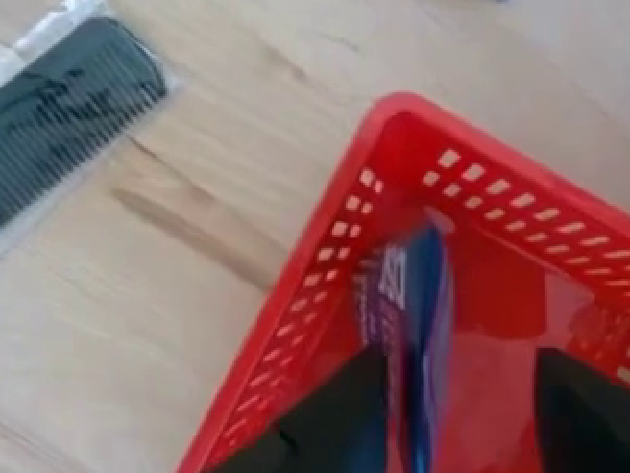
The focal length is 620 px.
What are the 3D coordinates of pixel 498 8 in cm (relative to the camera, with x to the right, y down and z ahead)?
(5.6, -6.9, 18.6)

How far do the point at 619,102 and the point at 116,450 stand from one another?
0.19 meters

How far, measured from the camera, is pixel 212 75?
19.5cm

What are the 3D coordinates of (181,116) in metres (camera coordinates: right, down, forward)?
(-0.039, -0.036, 0.196)

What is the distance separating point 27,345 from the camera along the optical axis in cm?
20.4

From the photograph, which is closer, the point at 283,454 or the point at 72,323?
the point at 283,454

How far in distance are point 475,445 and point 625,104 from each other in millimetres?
118

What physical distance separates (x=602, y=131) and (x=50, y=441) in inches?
7.78

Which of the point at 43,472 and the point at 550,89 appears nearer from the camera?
the point at 550,89

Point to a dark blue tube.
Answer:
(415, 341)

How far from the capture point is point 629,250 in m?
0.14

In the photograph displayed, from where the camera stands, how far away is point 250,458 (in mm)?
67

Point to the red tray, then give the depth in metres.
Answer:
[604, 241], 0.140 metres

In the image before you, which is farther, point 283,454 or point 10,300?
point 10,300

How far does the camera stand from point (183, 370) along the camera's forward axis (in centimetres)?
20.1

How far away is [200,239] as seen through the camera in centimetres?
19.8

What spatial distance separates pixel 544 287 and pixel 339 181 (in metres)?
0.09

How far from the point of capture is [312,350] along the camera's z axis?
19.7cm

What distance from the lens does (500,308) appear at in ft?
0.62
